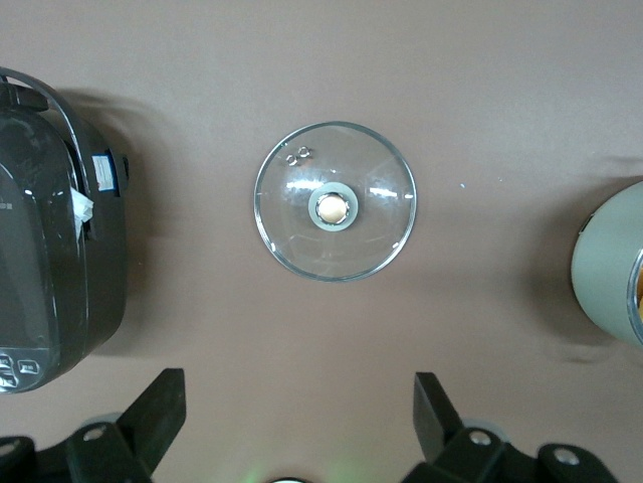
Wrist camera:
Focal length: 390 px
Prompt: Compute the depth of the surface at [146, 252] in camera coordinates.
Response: 60.9 cm or so.

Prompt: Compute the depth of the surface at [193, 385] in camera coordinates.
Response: 65.8 cm or so.

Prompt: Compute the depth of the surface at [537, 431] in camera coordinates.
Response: 65.2 cm or so.

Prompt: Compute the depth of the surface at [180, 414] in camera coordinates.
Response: 15.0 cm or so.

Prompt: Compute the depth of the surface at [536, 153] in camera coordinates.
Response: 55.9 cm or so.

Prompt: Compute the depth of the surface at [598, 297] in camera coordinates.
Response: 51.9 cm or so.

